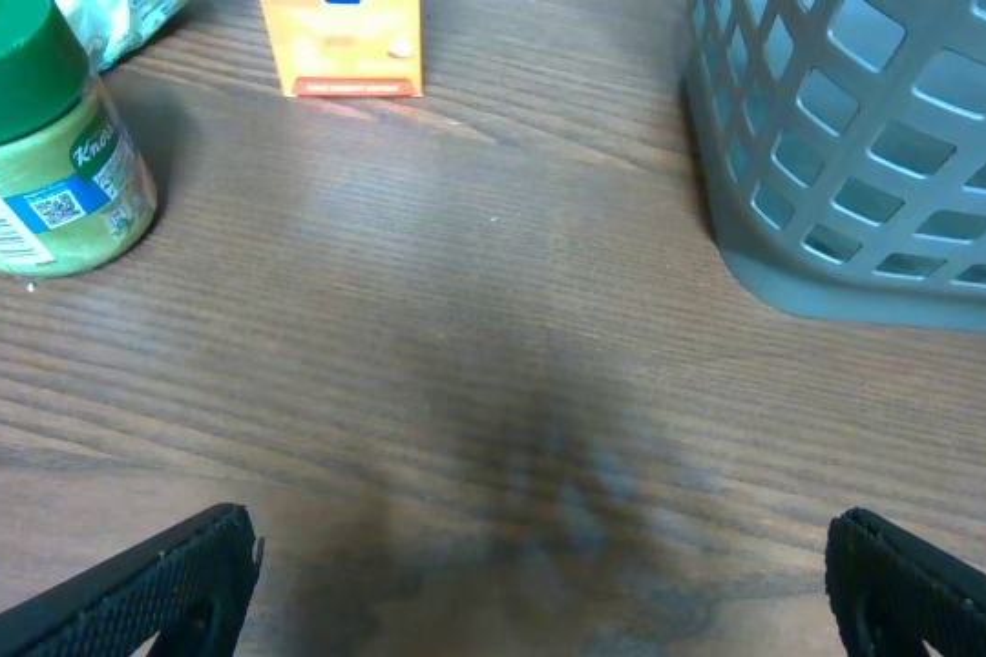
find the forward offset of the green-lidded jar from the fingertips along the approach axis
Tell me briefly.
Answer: Something like 12.0 cm.
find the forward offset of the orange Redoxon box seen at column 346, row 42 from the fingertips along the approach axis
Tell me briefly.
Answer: Something like 23.0 cm.
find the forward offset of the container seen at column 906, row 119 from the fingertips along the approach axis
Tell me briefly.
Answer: Something like 11.2 cm.
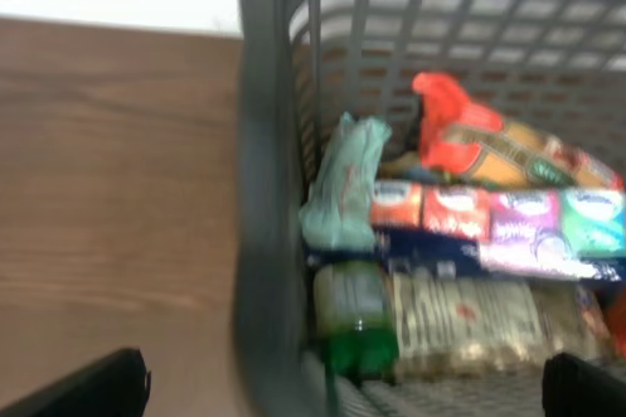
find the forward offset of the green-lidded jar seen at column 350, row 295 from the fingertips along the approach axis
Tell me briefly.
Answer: Something like 20.7 cm.
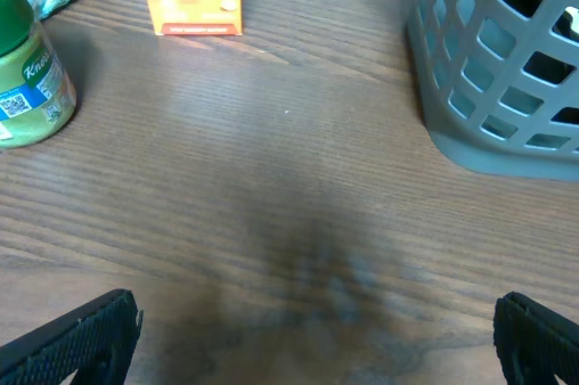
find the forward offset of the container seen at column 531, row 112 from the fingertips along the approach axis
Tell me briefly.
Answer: Something like 14.0 cm.
